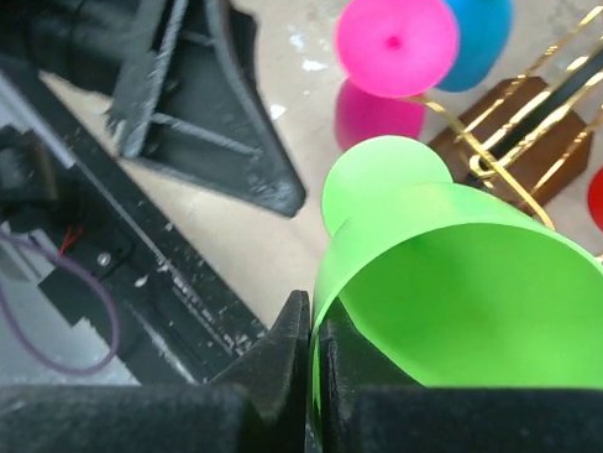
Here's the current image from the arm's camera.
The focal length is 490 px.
<question>Estimate how far from the lens point (404, 126) is.</question>
<answer>Along the camera's viewing axis, point (404, 126) is 39.4 cm out.</answer>
<question>How far is point (245, 379) from me, looking through this camera?</question>
<answer>Along the camera's viewing axis, point (245, 379) is 8.2 cm out.</answer>
<question>How far away does point (78, 298) sit from the point where this was shot?</question>
<answer>Judging by eye, point (78, 298) is 56.6 cm from the camera.</answer>
